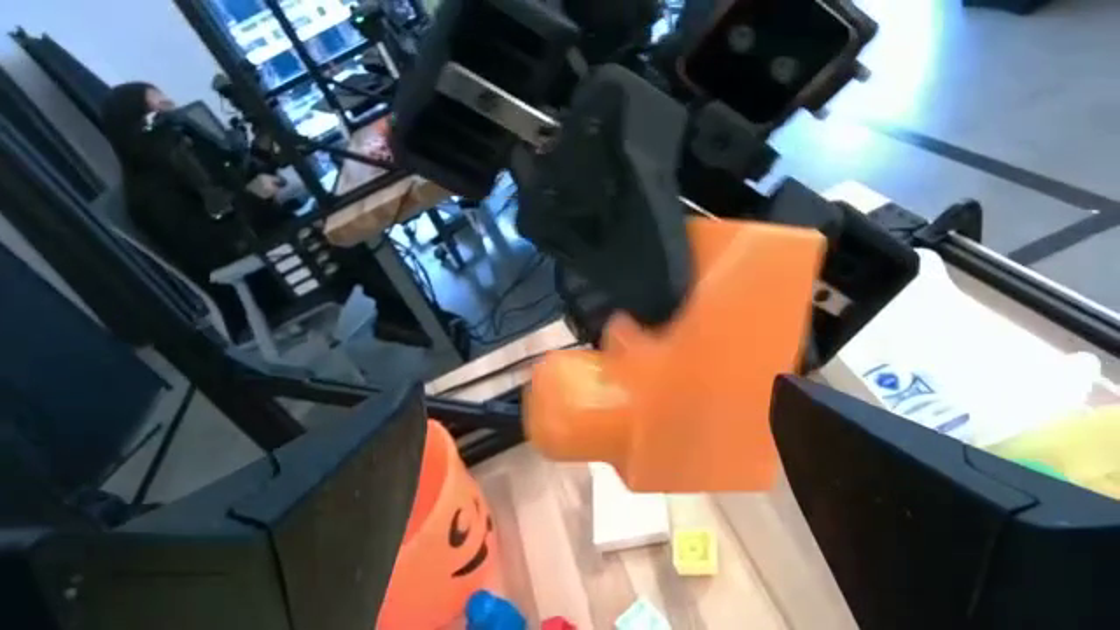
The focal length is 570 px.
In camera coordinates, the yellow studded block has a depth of 47.2 centimeters.
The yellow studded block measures 3.6 centimeters across.
